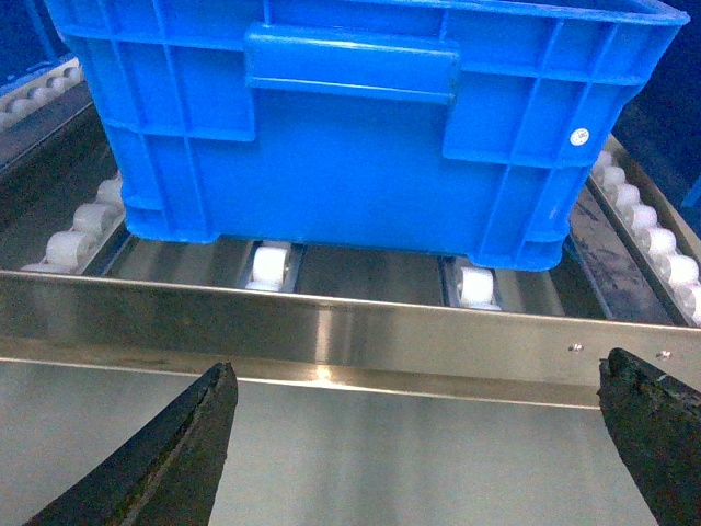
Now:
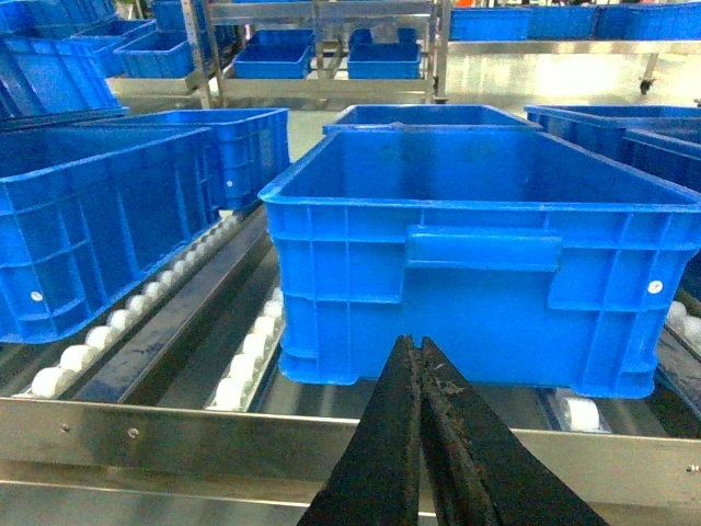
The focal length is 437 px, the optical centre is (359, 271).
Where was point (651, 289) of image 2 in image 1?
[574, 140]
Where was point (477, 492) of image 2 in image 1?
on the gripper
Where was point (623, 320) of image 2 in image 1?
[534, 178]
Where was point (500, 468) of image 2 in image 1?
on the gripper
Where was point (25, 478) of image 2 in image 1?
out of view
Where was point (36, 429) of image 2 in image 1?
out of view
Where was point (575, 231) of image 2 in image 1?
[484, 47]
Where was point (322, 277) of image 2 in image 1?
[145, 100]
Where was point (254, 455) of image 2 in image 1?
[84, 322]
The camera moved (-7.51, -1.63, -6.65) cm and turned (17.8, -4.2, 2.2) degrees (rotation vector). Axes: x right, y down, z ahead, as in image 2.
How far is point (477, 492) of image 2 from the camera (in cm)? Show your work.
In image 1: it moves with the camera, so can't triangulate
Depth ≈ 6.7 cm
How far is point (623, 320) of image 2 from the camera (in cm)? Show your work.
In image 1: (534, 178)
Lens distortion: small
Without the rotation = (534, 178) rotated by (-17.8, 4.2, -2.2) degrees = (567, 307)
Shift in x = 567 − 623 = -56 px
Pixels from centre = 567 − 359 = 208 px
Depth = (focal length × move right − pixels from centre × move ahead) ÷ shift = (437 × (-7.51) − 208 × (-6.65)) ÷ (-56) = (-3281.87 − (-1383.2)) ÷ (-56) = -1898.67 ÷ (-56) = 33.9 cm
